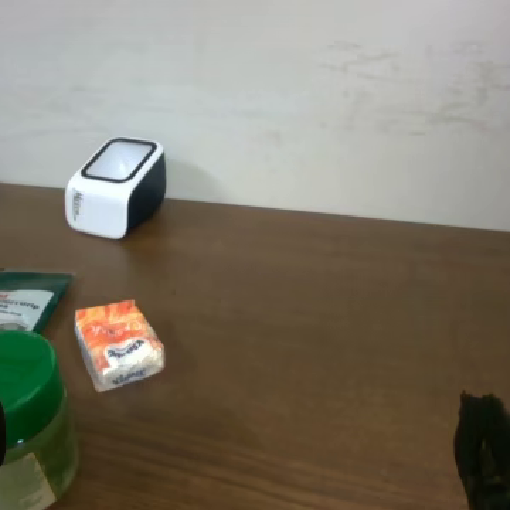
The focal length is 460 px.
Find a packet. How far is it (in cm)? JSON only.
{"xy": [122, 346], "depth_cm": 33.8}
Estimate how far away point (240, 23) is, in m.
0.538
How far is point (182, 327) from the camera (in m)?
0.401
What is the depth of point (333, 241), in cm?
54.8
